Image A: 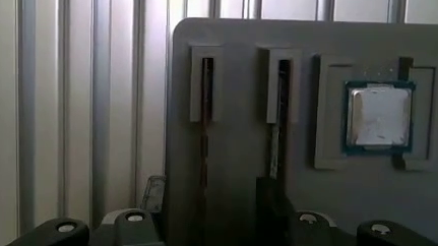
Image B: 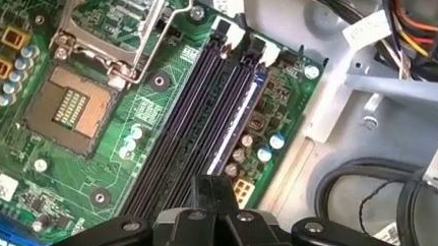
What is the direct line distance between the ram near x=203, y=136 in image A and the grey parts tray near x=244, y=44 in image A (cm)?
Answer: around 5.2 centimeters
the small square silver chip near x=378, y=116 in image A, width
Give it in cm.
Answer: around 3.5 centimeters
